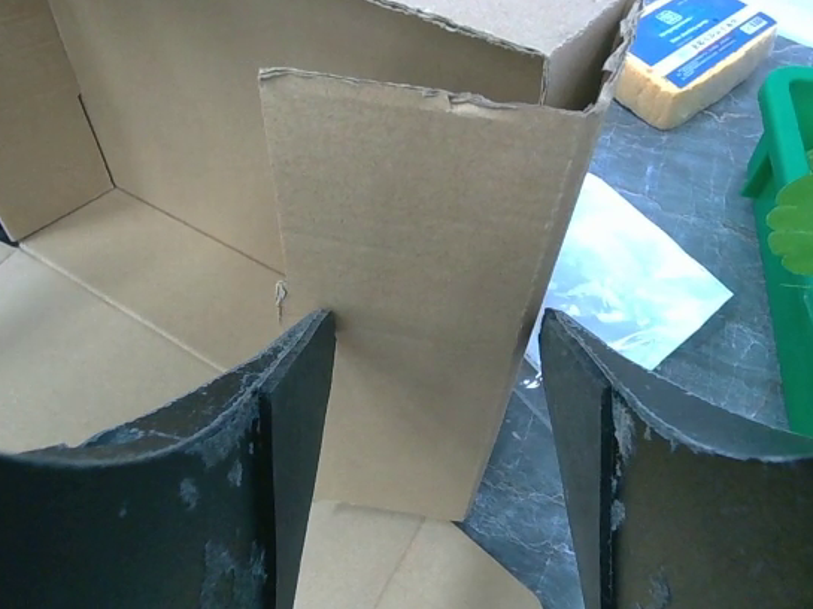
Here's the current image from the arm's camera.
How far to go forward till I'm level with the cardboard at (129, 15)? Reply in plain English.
Measured along the approach axis, the fingertips are short of the cardboard at (129, 15) by 14.4 cm.
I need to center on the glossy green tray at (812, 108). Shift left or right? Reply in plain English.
Compared with the jaws, the glossy green tray at (812, 108) is off to the right.
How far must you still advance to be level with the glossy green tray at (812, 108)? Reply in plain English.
In the gripper's forward direction, the gap from the tips to the glossy green tray at (812, 108) measures 17.2 cm.
